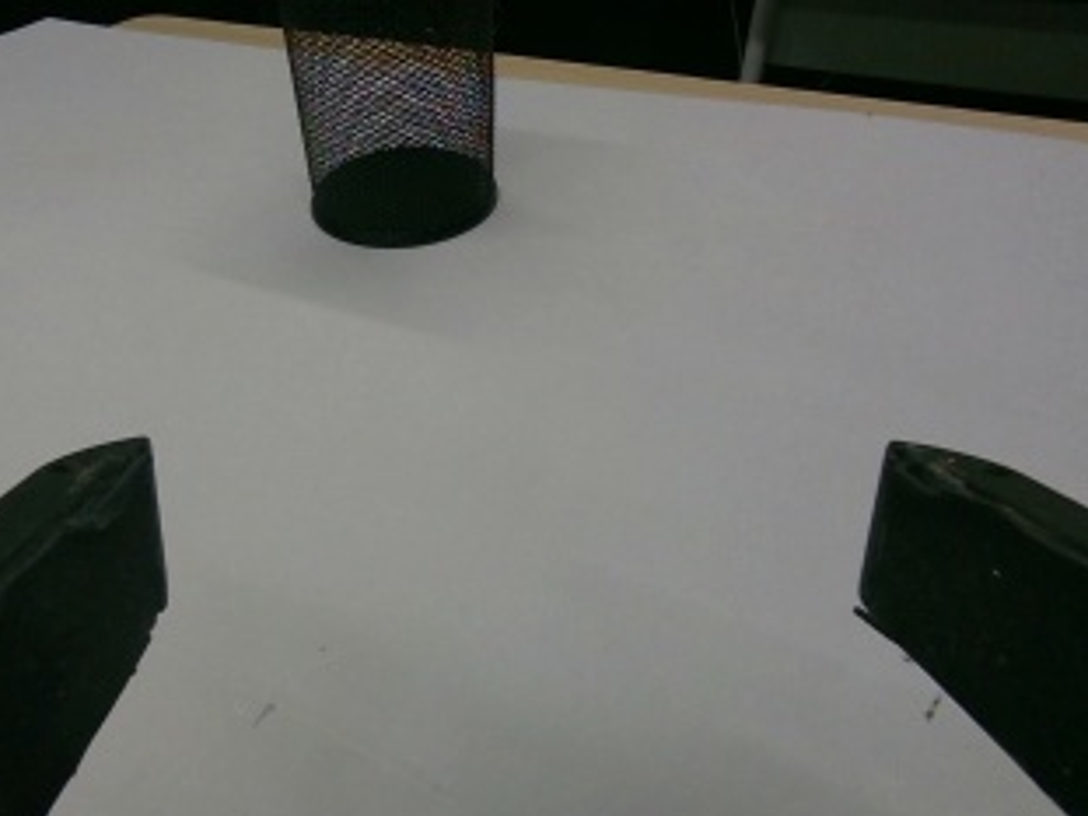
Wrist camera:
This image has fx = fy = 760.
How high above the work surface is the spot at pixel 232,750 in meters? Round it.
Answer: Its height is 0.00 meters.
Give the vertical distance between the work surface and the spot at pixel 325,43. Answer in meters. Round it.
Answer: Its height is 0.08 meters.
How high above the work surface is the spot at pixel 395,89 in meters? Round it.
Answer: It's 0.06 meters up.
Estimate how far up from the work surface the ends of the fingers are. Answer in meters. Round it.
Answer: I'd estimate 0.08 meters.
